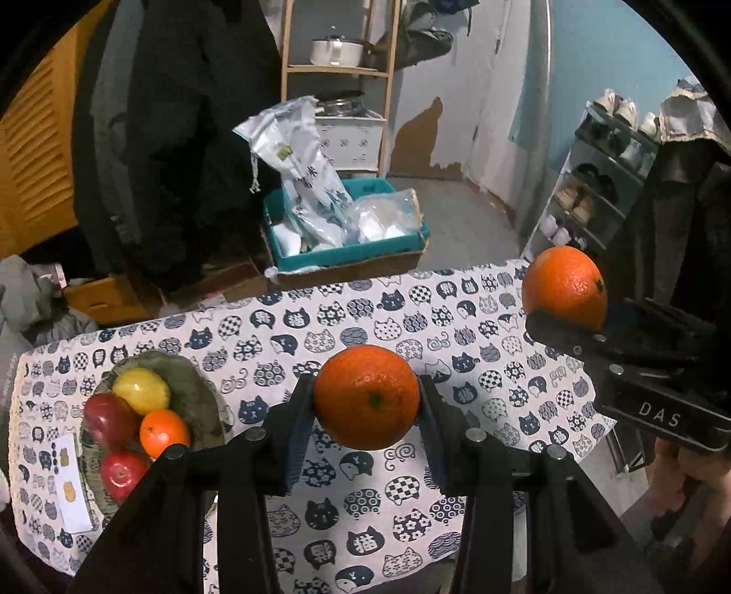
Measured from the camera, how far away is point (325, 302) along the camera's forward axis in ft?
1.367

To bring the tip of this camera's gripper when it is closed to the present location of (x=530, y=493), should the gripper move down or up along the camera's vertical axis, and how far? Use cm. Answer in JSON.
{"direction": "down", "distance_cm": 1.8}

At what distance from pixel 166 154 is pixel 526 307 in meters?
0.567

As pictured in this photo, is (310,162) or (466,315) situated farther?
(310,162)

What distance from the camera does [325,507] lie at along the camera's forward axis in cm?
23.6

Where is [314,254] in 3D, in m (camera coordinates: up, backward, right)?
(0.103, -0.527, -0.095)

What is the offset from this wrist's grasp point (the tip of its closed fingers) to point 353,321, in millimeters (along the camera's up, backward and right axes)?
(15, -280, -15)

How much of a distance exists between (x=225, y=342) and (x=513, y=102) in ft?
6.251

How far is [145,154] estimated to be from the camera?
32.5 centimetres

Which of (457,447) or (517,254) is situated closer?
(457,447)

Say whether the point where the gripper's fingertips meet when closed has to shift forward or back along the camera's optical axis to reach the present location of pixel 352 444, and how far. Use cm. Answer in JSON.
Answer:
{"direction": "back", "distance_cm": 3.2}

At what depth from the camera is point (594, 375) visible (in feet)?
0.298

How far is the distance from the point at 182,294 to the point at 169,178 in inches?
17.05

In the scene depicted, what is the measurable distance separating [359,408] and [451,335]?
363 mm

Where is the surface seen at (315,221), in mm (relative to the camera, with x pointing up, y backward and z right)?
(186, -578, -104)

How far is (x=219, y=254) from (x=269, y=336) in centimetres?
59.7

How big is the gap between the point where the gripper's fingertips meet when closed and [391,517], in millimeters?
220

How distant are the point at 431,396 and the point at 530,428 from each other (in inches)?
13.37

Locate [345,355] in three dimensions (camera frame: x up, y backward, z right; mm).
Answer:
(-18, -107, -7)

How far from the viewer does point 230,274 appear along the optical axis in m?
0.757

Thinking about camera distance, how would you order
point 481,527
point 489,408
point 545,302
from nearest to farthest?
point 481,527 < point 545,302 < point 489,408

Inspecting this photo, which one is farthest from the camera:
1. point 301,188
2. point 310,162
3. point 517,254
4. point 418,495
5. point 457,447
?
point 517,254

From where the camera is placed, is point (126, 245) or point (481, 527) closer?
point (481, 527)

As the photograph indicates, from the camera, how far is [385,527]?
22.9 cm

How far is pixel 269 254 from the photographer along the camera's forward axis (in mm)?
565

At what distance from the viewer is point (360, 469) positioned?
0.914 feet

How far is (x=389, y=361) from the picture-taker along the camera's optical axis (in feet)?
0.339
